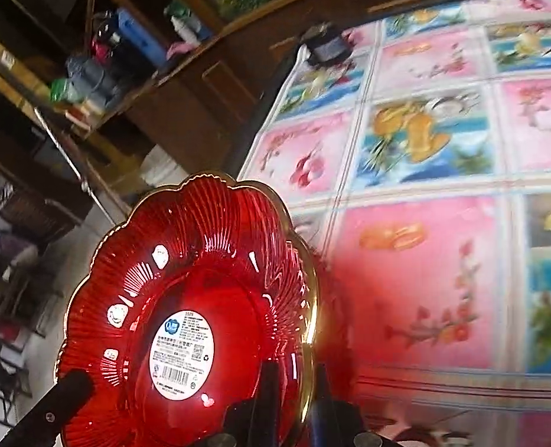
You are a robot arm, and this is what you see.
How far is the point at 51,424 from me, looking through this camera?
Answer: 12.0 cm
How far is the point at 256,38 from me, looking through this camera?
Answer: 127.7 cm
How far is the point at 74,203 from me, looking through this camera?
Answer: 342.2 cm
How far is the point at 345,262 from me, looking through this camera?
Answer: 27.0 cm
